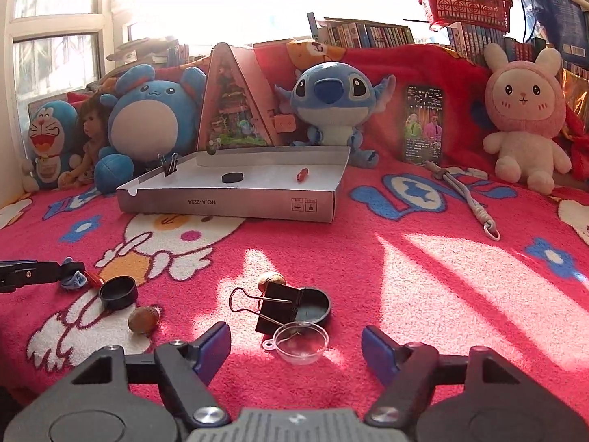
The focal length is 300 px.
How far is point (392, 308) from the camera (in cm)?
19.4
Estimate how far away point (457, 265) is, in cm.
22.7
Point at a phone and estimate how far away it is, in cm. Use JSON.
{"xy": [423, 125], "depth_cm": 49.6}
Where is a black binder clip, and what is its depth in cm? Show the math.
Location: (282, 305)
Edges: (276, 283), (282, 325)
Size in pixels = sqrt((282 - 276)**2 + (325 - 283)**2) = 42 px
Real size ~ 2.6 cm
Depth = focal length * real size / size in pixels = 300 * 2.6 / 42 = 18.6 cm
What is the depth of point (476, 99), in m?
0.466
